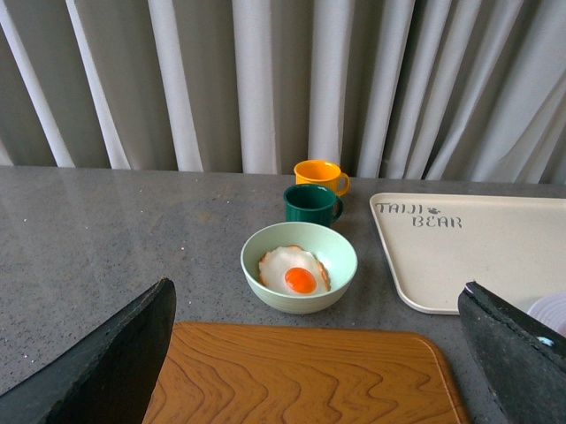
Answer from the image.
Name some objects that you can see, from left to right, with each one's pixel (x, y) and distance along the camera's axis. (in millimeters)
- brown wooden tray: [210, 373]; 314 mm
- fried egg: [289, 269]; 410 mm
- dark green mug: [315, 203]; 510 mm
- yellow mug: [323, 172]; 597 mm
- light green bowl: [338, 255]; 420 mm
- cream tray: [434, 245]; 498 mm
- gray curtain: [475, 90]; 577 mm
- white ridged plate: [550, 310]; 359 mm

